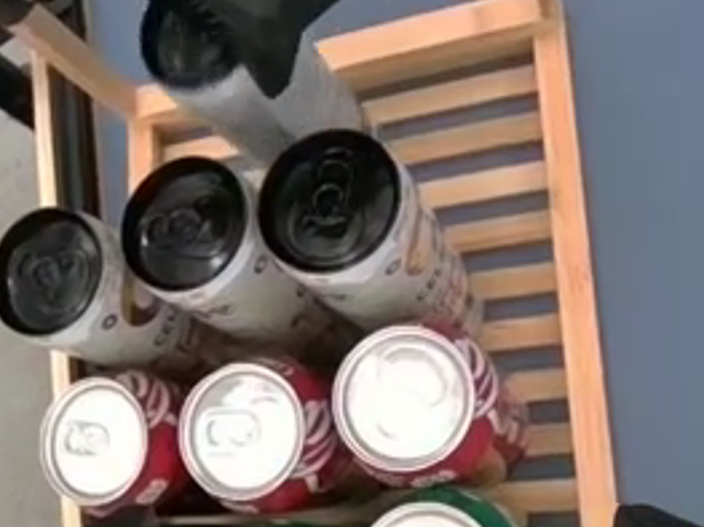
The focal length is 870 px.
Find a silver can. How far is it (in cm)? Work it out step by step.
Location: (354, 236)
Edge pixels: (311, 285), (429, 212)
Apparent span = √((429 − 311)² + (285 − 212)²) = 139 px
Actual span ≈ 5.2 cm
Depth = focal length × actual span / apparent span = 870 × 5.2 / 139 = 32.5 cm
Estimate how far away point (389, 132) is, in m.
0.469
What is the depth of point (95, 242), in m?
0.348
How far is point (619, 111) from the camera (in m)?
0.431
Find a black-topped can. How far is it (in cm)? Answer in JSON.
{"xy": [199, 260], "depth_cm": 32.6}
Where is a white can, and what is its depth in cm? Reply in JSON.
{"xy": [263, 121], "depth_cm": 33.6}
